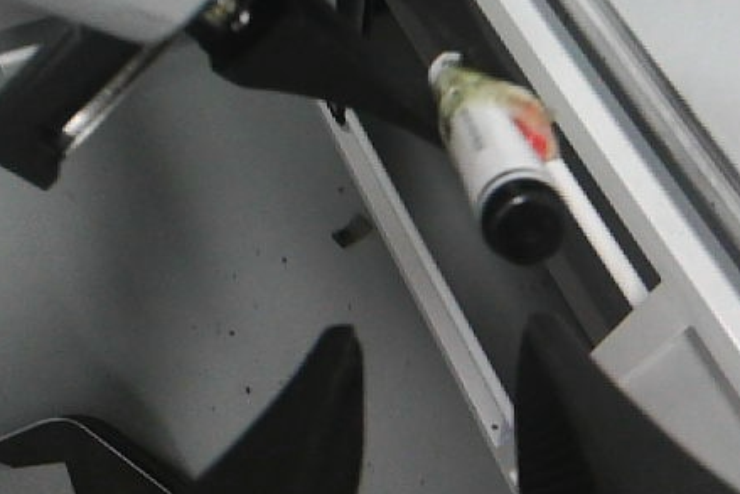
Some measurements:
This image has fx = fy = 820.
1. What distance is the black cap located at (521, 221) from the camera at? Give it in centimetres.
13.5 cm
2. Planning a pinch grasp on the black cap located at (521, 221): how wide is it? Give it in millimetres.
13 mm
